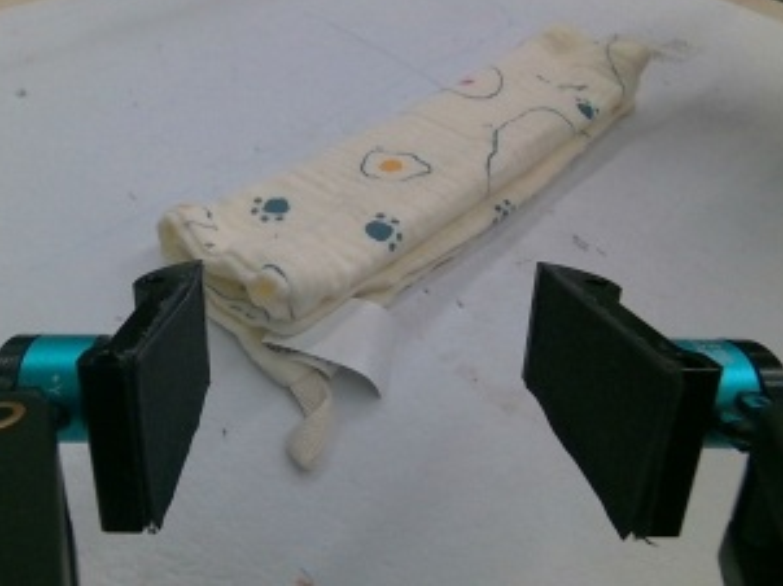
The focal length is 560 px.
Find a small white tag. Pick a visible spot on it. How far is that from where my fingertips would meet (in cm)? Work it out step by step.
Where the fingertips would meet: pixel (362, 312), depth ≈ 11.4 cm
Small white tag: pixel (348, 338), depth ≈ 19.4 cm
Forward = object depth − fingertip depth = 19.4 − 11.4 = 8.0 cm
Right of the fingertips ≈ 0.2 cm
Down from the fingertips ≈ 1.4 cm
Straight-line distance = √(forward² + right² + down²) = √(8.0² + 0.2² + 1.4²) = 8.1 cm
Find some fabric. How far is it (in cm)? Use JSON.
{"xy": [335, 232], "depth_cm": 20.0}
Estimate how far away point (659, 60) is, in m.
0.39
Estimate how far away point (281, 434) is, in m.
0.18
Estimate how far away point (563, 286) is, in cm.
9.2
